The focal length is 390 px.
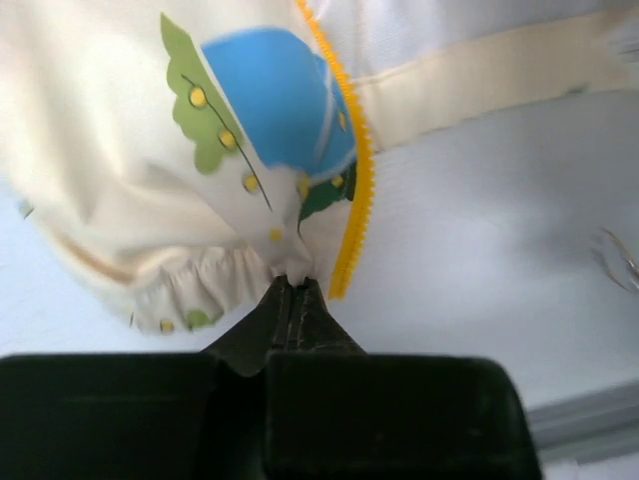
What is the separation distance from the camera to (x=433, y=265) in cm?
17.6

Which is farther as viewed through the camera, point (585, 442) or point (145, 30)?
point (585, 442)

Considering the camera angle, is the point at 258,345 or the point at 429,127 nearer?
the point at 258,345

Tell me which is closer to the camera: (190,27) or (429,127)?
(190,27)

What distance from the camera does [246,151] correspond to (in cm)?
12.0

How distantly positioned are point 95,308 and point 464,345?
17.4cm

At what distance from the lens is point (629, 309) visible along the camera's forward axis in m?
0.195

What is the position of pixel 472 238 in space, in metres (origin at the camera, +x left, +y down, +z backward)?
(-0.071, -0.002, -0.173)

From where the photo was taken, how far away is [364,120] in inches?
5.60

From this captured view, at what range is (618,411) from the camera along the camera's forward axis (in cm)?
21.9

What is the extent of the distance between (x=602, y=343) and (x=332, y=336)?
18.7cm

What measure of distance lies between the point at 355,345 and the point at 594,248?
156mm

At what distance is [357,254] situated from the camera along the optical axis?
0.553 feet

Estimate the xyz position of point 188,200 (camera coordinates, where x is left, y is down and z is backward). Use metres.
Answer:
(0.042, -0.015, -0.134)

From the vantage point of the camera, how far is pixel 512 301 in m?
0.187

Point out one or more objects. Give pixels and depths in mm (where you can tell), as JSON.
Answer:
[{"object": "yellow zipper teeth", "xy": [357, 190]}, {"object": "jacket", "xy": [100, 150], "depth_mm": 131}]

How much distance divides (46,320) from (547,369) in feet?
0.805

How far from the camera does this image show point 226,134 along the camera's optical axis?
0.393 feet
